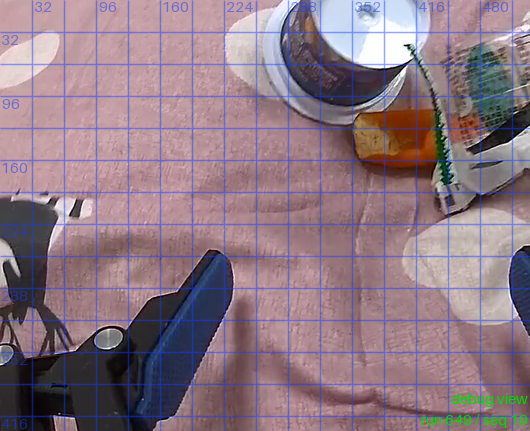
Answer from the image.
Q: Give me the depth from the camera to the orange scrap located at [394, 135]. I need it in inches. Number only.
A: 8.8
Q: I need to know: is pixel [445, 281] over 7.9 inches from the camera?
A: no
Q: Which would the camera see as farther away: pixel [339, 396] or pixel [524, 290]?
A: pixel [339, 396]
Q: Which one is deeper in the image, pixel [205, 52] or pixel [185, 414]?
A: pixel [205, 52]
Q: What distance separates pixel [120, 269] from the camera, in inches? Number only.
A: 5.7
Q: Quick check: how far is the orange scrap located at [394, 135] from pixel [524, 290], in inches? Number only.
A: 5.7
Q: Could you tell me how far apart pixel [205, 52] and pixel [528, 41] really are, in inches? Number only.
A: 7.1
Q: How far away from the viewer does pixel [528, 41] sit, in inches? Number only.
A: 5.6
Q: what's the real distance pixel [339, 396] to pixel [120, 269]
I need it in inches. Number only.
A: 3.3
